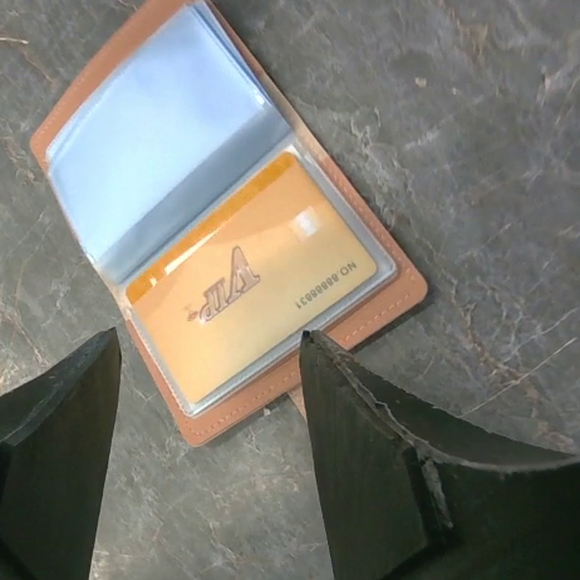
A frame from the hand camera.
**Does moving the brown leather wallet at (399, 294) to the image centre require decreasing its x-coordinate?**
yes

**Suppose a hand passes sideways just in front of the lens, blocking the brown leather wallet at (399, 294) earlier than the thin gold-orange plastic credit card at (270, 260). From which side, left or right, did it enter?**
right

